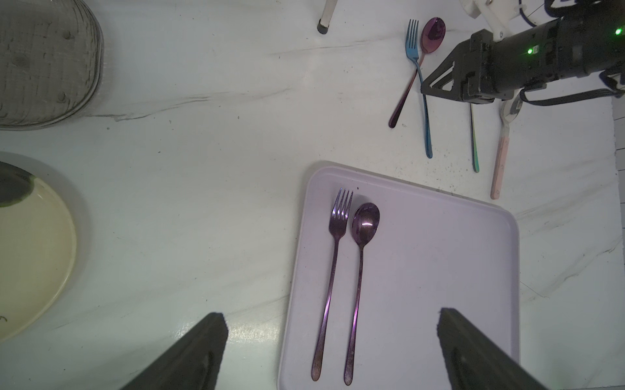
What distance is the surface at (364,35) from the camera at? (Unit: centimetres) roughly 33.9 centimetres
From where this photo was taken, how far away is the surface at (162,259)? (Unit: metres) roughly 0.228 metres
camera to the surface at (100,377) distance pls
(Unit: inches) roughly 8.0 inches
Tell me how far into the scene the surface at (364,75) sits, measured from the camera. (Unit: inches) roughly 13.0 inches
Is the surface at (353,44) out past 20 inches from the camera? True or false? false
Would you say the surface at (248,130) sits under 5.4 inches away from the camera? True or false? false
